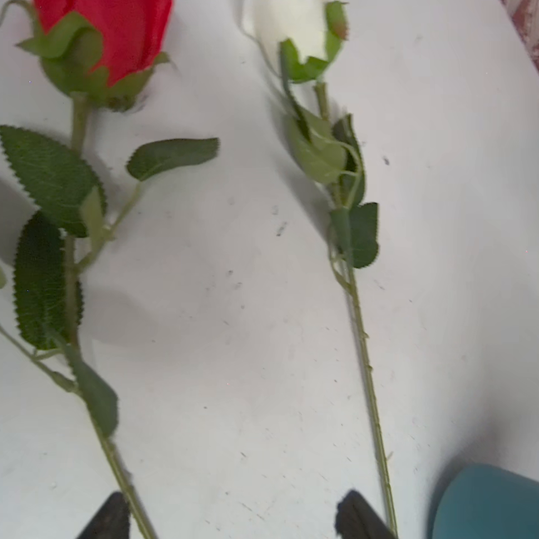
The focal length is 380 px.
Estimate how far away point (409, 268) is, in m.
0.27
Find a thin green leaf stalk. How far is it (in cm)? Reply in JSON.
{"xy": [347, 281], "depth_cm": 24.0}
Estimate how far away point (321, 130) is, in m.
0.22
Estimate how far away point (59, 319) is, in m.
0.15
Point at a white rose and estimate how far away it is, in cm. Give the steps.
Pixel: (284, 15)
Endpoints: (241, 25), (324, 13)
Apparent span = sqrt((324 - 241)**2 + (25 - 13)**2) = 84 px
True span ~ 4.5 cm
Distance = focal length * true span / apparent span = 380 * 4.5 / 84 = 20.4 cm
